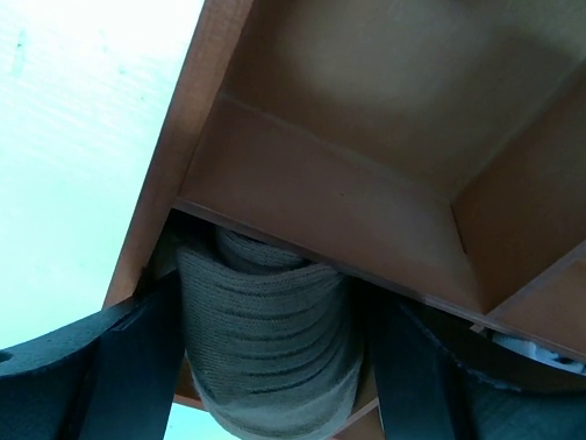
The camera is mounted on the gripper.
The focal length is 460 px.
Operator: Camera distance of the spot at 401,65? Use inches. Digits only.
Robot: 5
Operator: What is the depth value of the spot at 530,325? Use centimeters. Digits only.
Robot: 12
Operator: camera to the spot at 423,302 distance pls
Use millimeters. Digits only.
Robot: 111
